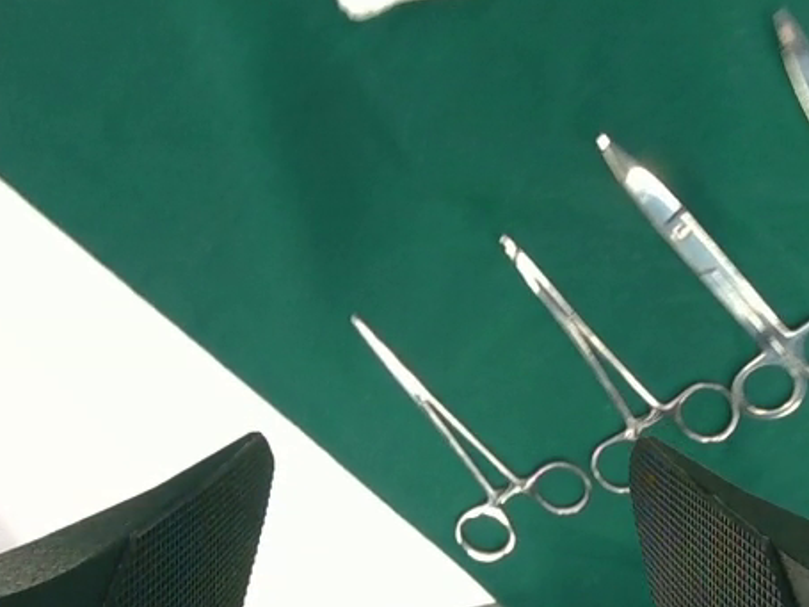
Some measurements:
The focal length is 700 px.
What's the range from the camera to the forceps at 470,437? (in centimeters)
28.7

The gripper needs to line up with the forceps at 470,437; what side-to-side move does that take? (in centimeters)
0.7 right

